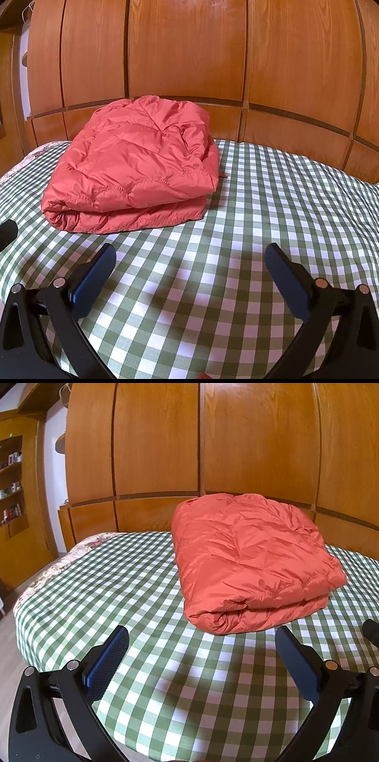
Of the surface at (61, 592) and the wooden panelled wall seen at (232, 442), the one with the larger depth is the wooden panelled wall seen at (232, 442).
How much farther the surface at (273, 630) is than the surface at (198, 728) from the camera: 89 millimetres.
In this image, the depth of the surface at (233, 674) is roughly 155 millimetres.
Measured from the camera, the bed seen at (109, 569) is 331 millimetres away.
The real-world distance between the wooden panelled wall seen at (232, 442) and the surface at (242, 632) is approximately 442 millimetres.
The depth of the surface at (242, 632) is 199 millimetres.
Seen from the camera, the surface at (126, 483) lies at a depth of 489 millimetres.
